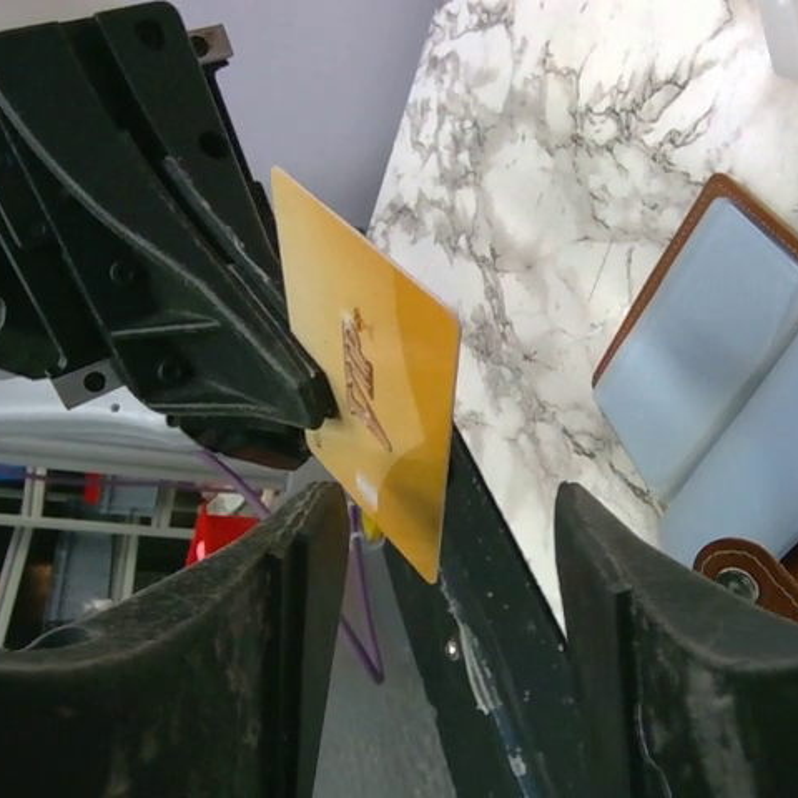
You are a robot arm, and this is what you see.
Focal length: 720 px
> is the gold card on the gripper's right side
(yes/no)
no
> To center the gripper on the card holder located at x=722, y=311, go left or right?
Right, as far as I can tell.
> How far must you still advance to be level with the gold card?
0.5 in from the fingertips.
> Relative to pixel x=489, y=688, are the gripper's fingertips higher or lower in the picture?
The gripper's fingertips are higher in the picture.
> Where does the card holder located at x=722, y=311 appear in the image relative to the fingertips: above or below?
The card holder located at x=722, y=311 appears above the fingertips in the image.
